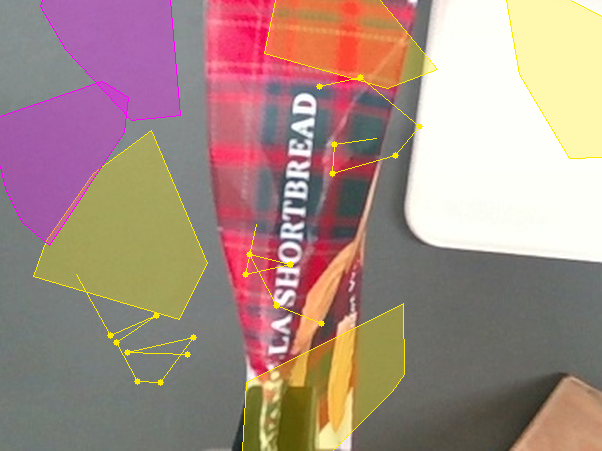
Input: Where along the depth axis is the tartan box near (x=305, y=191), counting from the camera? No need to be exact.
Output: about 13 cm
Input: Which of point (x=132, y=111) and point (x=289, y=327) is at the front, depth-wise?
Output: point (x=289, y=327)
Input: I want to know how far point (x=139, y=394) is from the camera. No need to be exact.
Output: about 59 cm
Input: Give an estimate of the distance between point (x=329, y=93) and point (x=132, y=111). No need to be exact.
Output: about 42 cm
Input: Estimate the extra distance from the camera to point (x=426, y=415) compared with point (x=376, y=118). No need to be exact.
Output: about 46 cm
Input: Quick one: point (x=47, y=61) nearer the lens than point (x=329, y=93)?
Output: no
